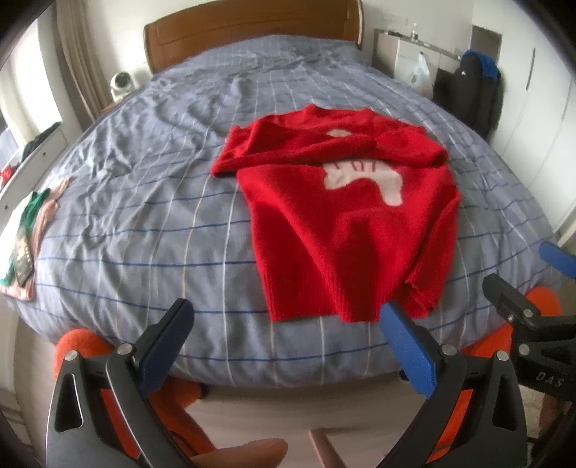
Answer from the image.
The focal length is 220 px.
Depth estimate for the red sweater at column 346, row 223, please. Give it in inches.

8.9 in

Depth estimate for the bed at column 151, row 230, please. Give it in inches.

10.1 in

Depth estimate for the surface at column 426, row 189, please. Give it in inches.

10.0 in

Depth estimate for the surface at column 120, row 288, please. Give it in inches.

8.5 in

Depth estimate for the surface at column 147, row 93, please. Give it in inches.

31.4 in

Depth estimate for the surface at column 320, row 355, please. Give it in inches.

7.8 in

